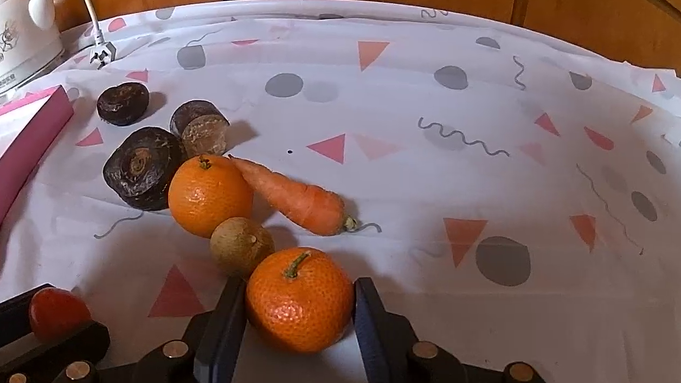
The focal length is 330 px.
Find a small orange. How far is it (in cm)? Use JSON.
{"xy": [299, 299], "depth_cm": 10.2}
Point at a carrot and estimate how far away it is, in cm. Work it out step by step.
Location: (301, 201)
Edges: (244, 179), (345, 222)
Apparent span = √((345 - 244)² + (222 - 179)²) = 110 px
Actual span ≈ 5.0 cm
Distance from the camera = focal length × actual span / apparent span = 330 × 5.0 / 110 = 15.0 cm
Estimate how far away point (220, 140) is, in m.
0.197
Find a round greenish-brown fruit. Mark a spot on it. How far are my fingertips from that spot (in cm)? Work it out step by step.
Where the fingertips would meet: pixel (301, 288), depth ≈ 12.9 cm
Round greenish-brown fruit: pixel (242, 247), depth ≈ 13.0 cm
Forward = object depth - fingertip depth = 13.0 - 12.9 = 0.1 cm
Right of the fingertips ≈ -2.4 cm
Down from the fingertips ≈ -1.6 cm
Total distance = √(forward² + right² + down²) = √(0.1² + (-2.4)² + (-1.6)²) = 2.9 cm
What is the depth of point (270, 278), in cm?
10.8
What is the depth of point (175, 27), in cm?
38.7
